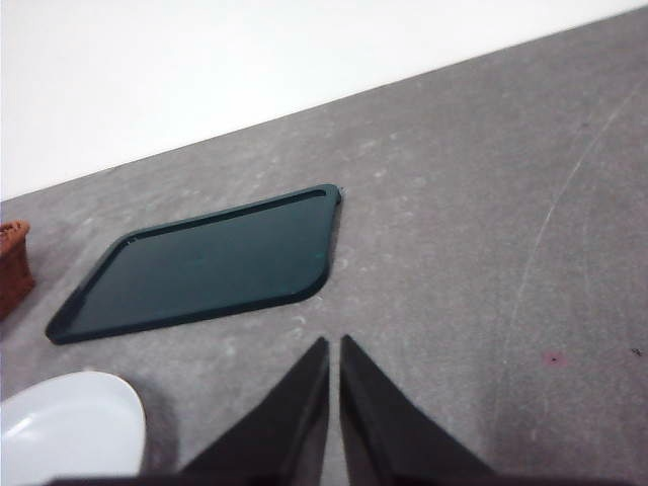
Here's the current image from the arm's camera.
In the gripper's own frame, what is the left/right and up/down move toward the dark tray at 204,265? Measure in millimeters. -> left 118 mm; down 100 mm
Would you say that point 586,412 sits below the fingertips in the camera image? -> yes
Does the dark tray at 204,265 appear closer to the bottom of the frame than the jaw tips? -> no
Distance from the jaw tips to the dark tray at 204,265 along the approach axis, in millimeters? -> 278 mm
